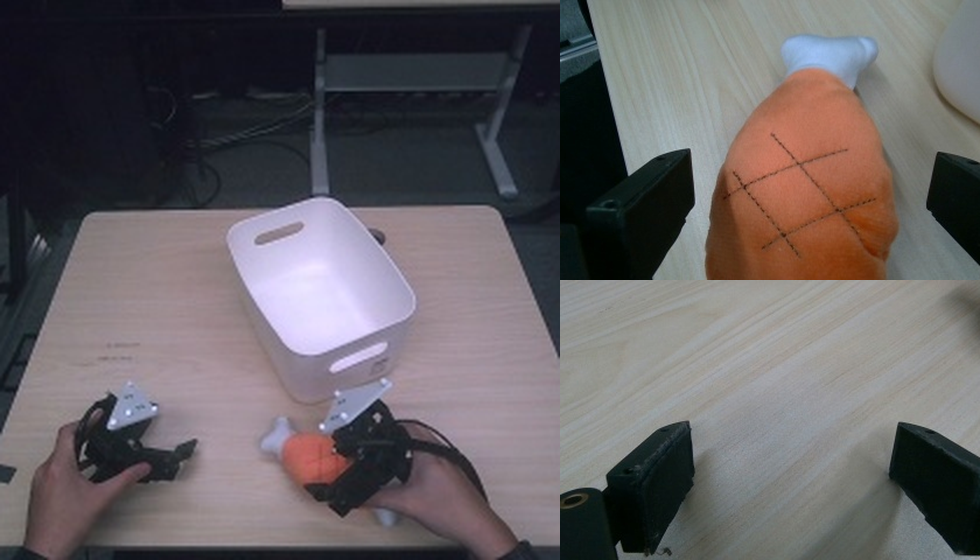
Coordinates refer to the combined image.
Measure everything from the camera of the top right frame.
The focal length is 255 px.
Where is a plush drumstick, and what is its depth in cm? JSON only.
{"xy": [806, 193], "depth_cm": 8.8}
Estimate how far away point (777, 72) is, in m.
0.164
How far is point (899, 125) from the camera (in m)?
0.146
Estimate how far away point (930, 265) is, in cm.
12.1
